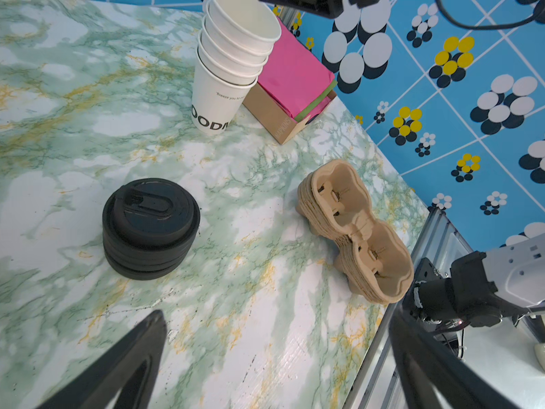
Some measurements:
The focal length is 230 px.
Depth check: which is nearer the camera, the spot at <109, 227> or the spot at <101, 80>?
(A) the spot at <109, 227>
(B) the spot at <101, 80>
A

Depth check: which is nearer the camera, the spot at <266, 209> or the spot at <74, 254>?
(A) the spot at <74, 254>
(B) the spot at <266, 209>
A

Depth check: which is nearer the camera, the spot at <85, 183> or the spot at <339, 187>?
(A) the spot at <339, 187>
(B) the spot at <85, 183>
B

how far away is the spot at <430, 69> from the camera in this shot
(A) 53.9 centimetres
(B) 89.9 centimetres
A

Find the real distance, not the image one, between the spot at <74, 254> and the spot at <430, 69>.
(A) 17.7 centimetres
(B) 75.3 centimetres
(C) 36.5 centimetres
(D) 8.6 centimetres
B

